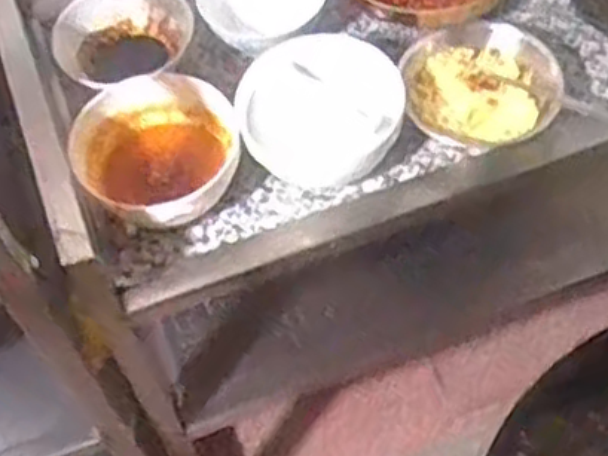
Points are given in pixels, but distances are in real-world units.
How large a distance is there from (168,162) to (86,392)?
314 millimetres

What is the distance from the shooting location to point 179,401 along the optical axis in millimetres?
1097

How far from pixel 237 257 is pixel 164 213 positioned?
0.280ft

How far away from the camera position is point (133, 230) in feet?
2.825

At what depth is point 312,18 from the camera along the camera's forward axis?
0.960 m

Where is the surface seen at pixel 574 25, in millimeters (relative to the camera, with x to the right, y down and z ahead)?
(267, -200, 966)

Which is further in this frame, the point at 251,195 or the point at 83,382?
the point at 83,382

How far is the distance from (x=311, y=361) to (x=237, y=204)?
12.34 inches

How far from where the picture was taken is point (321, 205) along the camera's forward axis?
0.886m

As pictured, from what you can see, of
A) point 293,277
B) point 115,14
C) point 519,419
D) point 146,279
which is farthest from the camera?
point 293,277

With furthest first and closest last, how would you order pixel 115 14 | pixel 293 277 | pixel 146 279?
pixel 293 277
pixel 115 14
pixel 146 279

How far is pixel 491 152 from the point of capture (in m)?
0.893

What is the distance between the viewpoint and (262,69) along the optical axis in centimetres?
88.6

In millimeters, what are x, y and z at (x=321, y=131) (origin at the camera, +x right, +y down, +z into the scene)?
(16, -87, 888)

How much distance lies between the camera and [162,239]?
86.4 centimetres

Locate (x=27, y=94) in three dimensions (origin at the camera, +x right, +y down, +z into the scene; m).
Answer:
(-0.233, -0.113, 0.846)

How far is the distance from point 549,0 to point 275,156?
0.343 meters

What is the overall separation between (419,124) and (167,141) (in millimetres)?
237

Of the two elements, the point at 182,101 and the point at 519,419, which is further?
the point at 182,101

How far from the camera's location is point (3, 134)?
1027 millimetres

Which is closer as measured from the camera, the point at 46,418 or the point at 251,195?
the point at 251,195

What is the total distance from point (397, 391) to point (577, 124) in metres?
0.597

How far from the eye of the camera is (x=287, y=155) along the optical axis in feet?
2.910
